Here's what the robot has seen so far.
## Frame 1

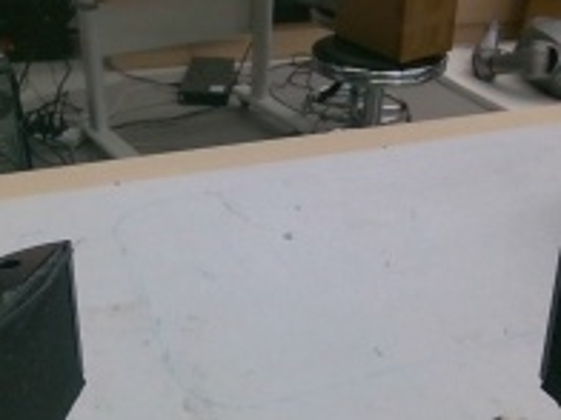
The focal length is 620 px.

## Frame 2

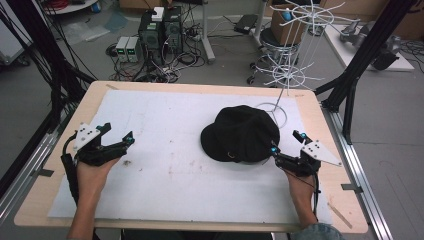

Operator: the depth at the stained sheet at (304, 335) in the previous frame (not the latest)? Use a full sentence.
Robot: Judging by eye, the stained sheet at (304, 335) in the previous frame (not the latest) is 29.1 centimeters from the camera.
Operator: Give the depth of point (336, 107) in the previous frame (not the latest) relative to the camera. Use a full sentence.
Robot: The camera is separated from point (336, 107) in the previous frame (not the latest) by 190.4 centimeters.
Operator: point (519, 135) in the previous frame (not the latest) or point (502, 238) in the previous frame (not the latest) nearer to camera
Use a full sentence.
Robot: Comparing point (519, 135) in the previous frame (not the latest) with point (502, 238) in the previous frame (not the latest), the nearer to the camera is point (502, 238) in the previous frame (not the latest).
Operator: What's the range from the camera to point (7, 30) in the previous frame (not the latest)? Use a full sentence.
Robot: From the lens, point (7, 30) in the previous frame (not the latest) is about 254.9 centimeters away.
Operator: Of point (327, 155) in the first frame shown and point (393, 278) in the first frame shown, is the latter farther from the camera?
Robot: Nope.
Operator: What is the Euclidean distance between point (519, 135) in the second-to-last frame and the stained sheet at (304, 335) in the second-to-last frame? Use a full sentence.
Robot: In the real scene, point (519, 135) in the second-to-last frame and the stained sheet at (304, 335) in the second-to-last frame are separated by 31.2 centimeters, point to point.
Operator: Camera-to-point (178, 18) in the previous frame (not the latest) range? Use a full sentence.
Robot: The estimated depth of point (178, 18) in the previous frame (not the latest) from the camera is 200.4 centimeters.
